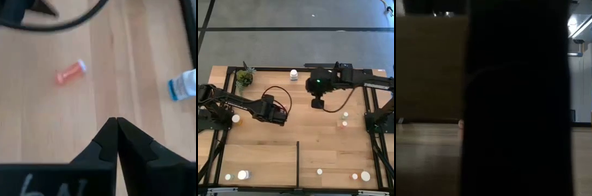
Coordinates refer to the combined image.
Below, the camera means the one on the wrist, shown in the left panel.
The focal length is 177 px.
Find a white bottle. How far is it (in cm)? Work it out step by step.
Pixel: (190, 84)
Edge pixels: (187, 70), (193, 96)
Size in the image = √((193 − 187)² + (96 − 70)²) = 27 px
Physical size ≈ 5.1 cm
Depth = focal length × physical size ÷ size in the image = 177 × 5.1 ÷ 27 = 33.4 cm
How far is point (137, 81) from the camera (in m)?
0.384
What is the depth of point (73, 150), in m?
0.328
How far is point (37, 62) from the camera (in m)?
0.355
